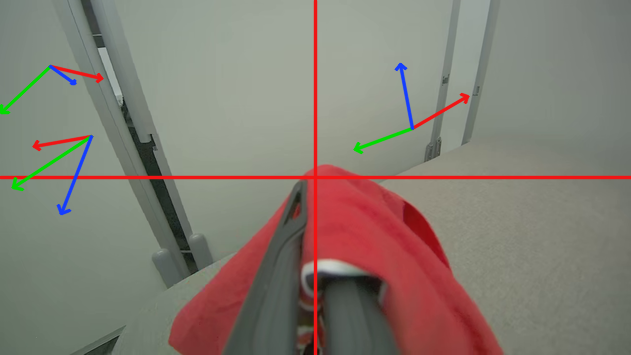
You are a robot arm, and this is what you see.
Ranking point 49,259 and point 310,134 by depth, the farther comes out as point 310,134.
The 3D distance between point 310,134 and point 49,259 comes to 61.1 cm.
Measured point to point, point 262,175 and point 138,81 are 32.5 cm apart.
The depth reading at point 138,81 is 41.3 cm.
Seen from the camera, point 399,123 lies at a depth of 90.1 cm.
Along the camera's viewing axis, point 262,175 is 63.5 cm out.
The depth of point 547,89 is 72.8 cm.
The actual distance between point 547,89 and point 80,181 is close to 123.8 cm.
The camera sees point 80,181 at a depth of 41.3 cm.
